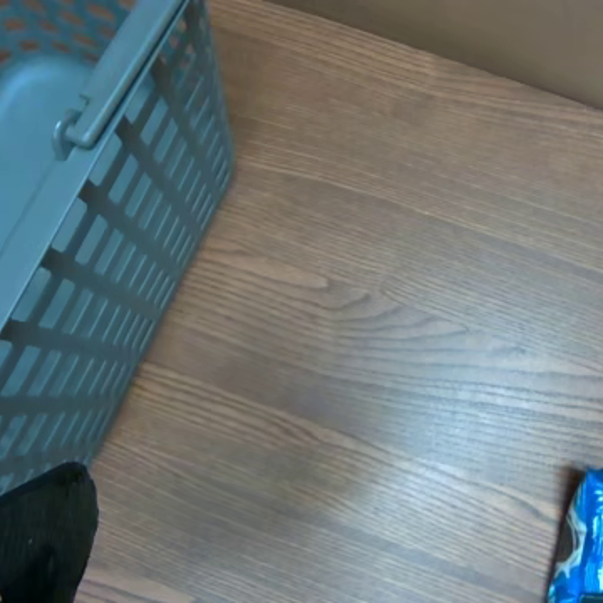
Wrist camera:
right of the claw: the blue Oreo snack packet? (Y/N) Y
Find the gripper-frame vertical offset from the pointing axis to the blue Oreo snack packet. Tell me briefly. 0.297 m down.
